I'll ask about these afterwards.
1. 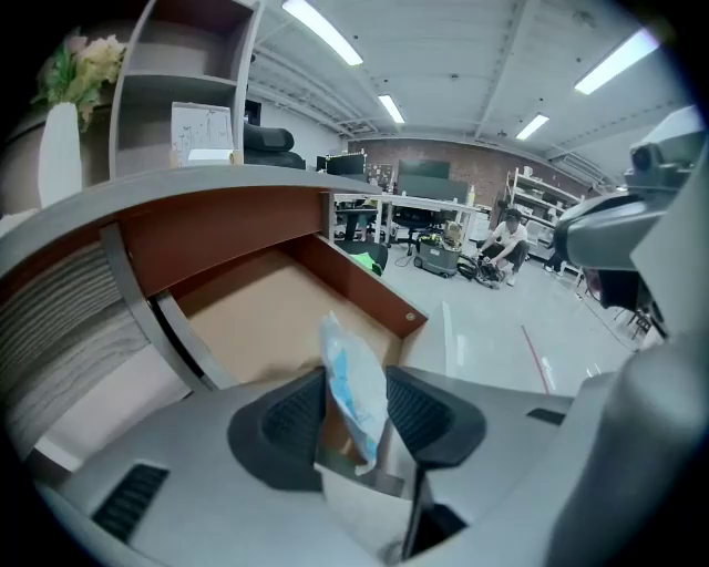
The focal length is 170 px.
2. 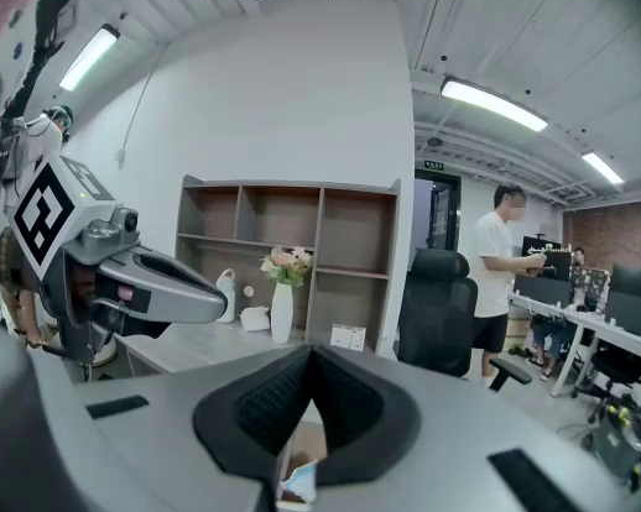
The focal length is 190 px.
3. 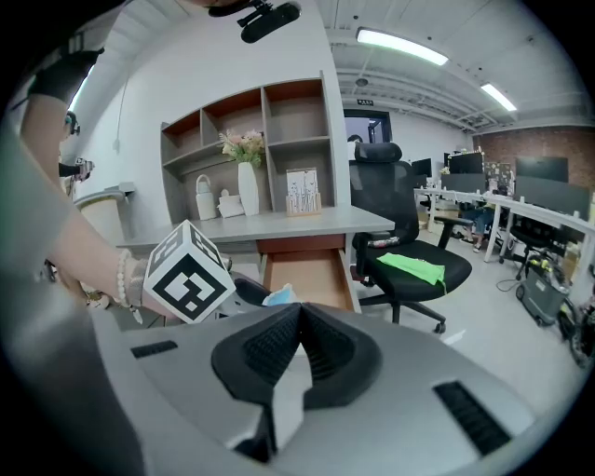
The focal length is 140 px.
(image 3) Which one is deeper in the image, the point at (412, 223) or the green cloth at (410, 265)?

The point at (412, 223).

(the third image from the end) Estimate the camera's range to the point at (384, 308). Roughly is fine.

222 millimeters.

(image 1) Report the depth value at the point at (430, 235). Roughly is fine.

1644 millimeters.

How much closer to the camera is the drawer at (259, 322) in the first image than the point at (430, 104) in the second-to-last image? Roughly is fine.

1548 millimeters.

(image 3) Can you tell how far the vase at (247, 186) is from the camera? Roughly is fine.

516 millimeters.

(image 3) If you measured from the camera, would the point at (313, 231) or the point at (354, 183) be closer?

The point at (313, 231).

